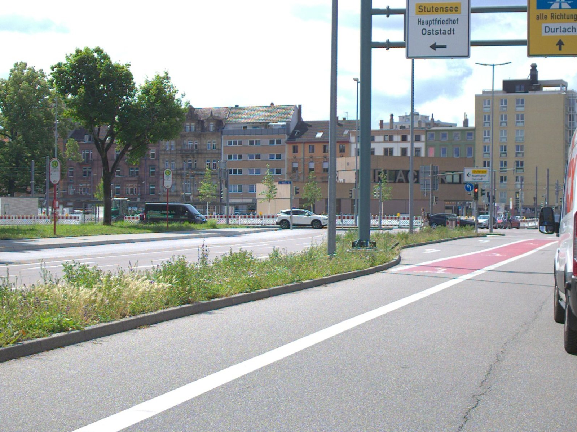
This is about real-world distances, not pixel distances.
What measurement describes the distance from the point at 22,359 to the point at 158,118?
6454cm

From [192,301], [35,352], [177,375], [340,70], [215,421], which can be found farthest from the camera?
[340,70]

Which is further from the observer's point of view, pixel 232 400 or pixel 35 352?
pixel 35 352

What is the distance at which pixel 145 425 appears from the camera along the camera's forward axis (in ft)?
26.1

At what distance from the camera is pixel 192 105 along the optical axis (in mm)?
76983

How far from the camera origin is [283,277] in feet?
66.2

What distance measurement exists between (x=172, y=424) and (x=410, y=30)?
2700 cm

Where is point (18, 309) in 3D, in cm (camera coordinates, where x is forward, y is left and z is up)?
(1221, 268, -93)

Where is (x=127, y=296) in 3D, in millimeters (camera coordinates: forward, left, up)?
(14060, 1833, -913)

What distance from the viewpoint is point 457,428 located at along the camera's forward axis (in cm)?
841

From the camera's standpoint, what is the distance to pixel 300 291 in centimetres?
1998

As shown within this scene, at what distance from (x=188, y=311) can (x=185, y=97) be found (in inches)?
2465

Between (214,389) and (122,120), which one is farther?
(122,120)

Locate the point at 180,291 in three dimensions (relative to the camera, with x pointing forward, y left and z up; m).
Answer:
(15.67, 1.38, -0.96)

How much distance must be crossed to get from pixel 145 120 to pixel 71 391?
65.9 m

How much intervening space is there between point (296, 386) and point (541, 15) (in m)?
25.3

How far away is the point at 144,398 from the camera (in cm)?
896

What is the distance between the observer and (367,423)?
8373mm

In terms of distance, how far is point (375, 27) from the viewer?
34289 mm

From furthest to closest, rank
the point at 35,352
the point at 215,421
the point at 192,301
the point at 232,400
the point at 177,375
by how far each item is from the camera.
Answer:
the point at 192,301, the point at 35,352, the point at 177,375, the point at 232,400, the point at 215,421

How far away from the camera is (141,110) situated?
74.6 m

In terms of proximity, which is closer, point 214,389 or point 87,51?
point 214,389

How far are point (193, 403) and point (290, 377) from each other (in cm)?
163
